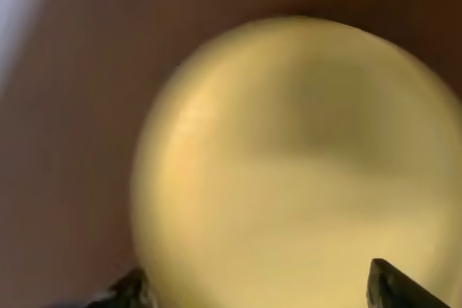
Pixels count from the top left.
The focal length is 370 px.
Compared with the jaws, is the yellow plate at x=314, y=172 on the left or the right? My answer: right.
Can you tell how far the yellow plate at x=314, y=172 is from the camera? Somewhere near 0.212 metres.
